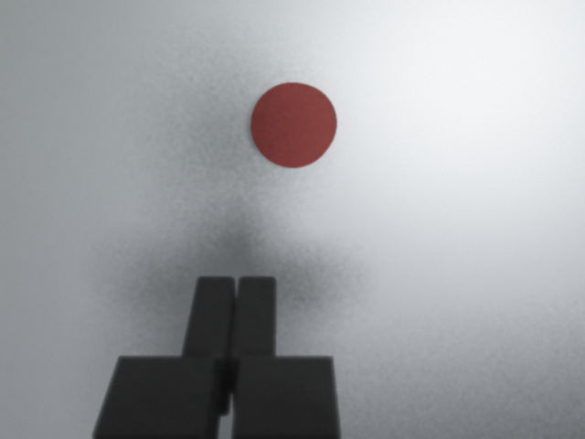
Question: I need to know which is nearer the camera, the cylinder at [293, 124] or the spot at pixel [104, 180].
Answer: cylinder at [293, 124]

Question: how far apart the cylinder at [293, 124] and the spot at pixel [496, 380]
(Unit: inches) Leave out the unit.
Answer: 5.8

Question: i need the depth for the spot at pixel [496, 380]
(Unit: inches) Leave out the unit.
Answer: 9.6

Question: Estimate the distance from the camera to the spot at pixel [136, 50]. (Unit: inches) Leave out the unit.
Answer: 9.2

